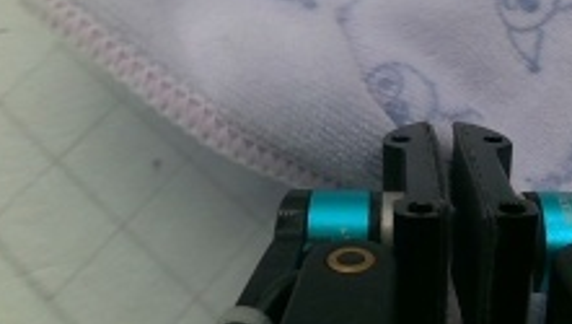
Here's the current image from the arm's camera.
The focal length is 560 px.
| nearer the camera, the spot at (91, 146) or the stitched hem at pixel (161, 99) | The stitched hem at pixel (161, 99). |
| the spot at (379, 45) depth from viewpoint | 12 centimetres. |
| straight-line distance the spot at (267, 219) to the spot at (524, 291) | 6 centimetres. |
